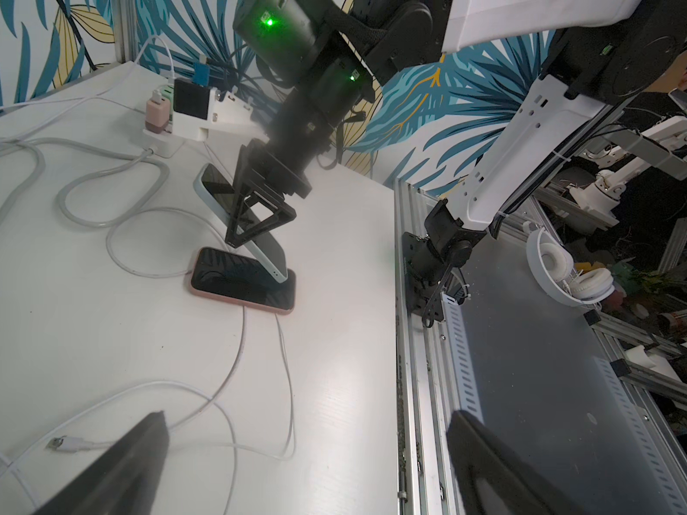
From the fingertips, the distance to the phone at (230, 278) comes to 33.8 cm.
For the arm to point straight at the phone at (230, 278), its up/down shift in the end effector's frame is 12.3 cm down.
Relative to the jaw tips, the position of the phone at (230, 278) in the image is higher.
